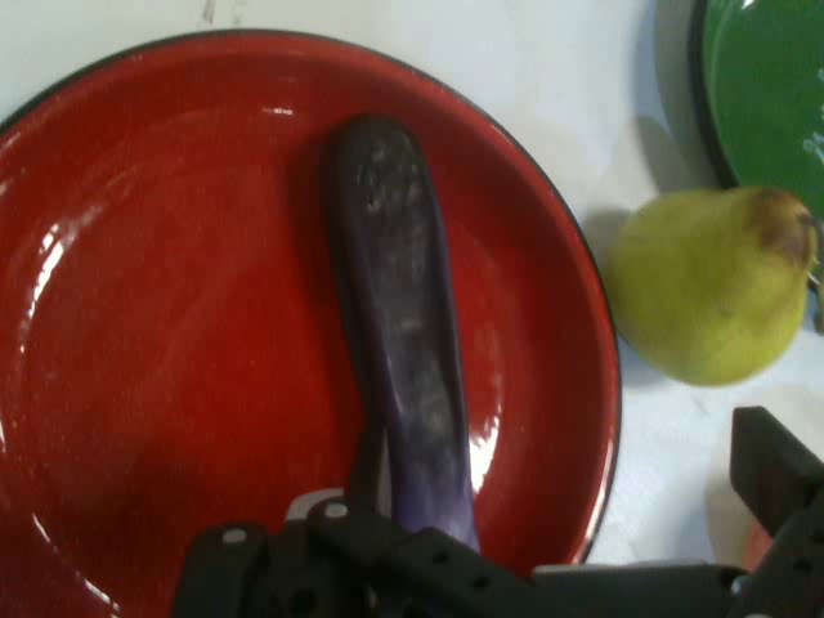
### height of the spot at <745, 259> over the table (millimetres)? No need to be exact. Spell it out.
seventy-nine millimetres

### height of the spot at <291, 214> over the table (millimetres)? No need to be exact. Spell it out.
zero millimetres

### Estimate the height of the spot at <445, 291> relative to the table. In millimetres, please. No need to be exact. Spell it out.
thirty-eight millimetres

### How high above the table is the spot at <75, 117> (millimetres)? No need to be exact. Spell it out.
thirty-one millimetres

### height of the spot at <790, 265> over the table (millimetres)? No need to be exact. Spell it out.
eighty-six millimetres

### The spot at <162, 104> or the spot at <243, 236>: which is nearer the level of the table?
the spot at <243, 236>

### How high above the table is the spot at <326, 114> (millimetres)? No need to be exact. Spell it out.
sixteen millimetres

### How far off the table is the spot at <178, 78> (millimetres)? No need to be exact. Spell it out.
twenty-eight millimetres

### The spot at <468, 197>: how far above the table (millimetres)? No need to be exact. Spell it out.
fifteen millimetres

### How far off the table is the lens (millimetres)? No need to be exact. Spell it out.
two hundred ninety-one millimetres

